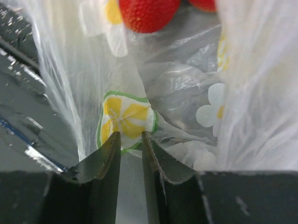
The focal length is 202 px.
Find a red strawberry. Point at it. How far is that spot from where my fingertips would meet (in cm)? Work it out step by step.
Where the fingertips would meet: pixel (131, 136), depth ≈ 14.9 cm
Red strawberry: pixel (148, 11), depth ≈ 12.9 cm
Ahead = object depth − fingertip depth = 12.9 − 14.9 = -2.0 cm
Right of the fingertips ≈ 1.1 cm
Down from the fingertips ≈ -8.2 cm
Total distance = √(ahead² + right² + down²) = √((-2.0)² + 1.1² + (-8.2)²) = 8.5 cm
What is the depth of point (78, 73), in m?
0.163
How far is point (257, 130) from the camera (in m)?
0.143
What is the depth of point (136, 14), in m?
0.131
